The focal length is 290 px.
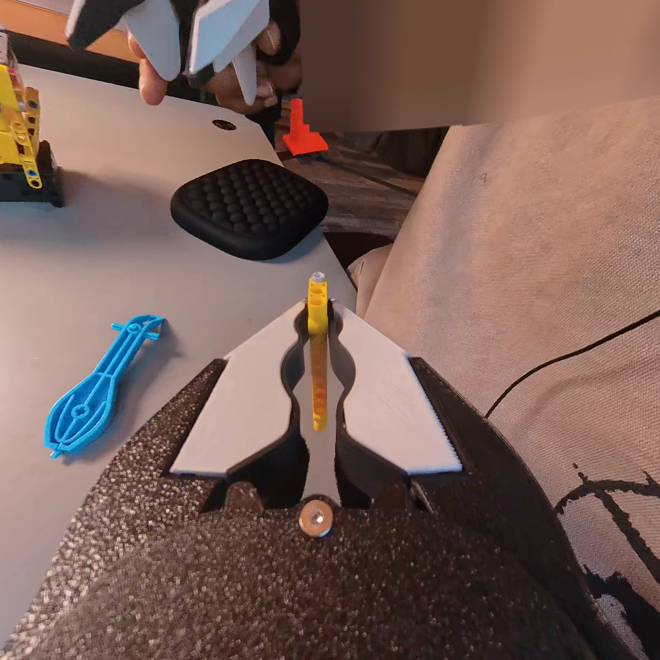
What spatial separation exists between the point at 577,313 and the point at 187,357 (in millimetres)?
216

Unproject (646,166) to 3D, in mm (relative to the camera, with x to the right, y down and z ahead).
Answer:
(121, -63, 115)

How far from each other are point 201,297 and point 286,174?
227mm

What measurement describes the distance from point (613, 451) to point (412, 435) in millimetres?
112

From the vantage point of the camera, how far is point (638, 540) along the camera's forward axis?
0.378 feet

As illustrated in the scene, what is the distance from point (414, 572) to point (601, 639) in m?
0.027

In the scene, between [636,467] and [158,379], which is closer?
[636,467]

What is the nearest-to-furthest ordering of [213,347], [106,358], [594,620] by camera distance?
[594,620]
[106,358]
[213,347]

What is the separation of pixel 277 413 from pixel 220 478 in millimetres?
20

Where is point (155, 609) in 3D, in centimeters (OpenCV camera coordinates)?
(-2.5, 4.0, 4.1)

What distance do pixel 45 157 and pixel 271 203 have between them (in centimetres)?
19.2

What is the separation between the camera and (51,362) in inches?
6.68

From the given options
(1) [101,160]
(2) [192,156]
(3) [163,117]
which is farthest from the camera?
(3) [163,117]

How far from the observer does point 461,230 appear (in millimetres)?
173

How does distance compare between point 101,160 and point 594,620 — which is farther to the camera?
point 101,160

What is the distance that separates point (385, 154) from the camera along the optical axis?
0.349m

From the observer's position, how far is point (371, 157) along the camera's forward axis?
2.707 metres

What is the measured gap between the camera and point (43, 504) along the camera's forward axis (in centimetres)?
13.0

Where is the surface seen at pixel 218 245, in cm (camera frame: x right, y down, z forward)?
(-10.5, -7.9, 27.3)

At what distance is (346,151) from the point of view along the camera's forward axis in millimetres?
2616

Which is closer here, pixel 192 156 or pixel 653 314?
pixel 653 314

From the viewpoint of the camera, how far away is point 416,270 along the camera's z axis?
0.681ft

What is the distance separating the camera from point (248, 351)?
0.099 m
